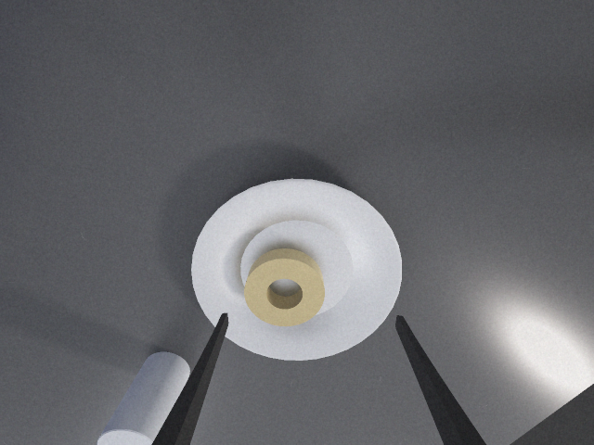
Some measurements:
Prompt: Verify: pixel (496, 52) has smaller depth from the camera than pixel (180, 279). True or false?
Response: true

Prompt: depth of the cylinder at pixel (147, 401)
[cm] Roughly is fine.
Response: 26 cm

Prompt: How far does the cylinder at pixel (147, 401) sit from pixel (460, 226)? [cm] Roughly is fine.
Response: 32 cm

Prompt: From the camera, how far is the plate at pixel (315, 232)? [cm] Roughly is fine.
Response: 25 cm

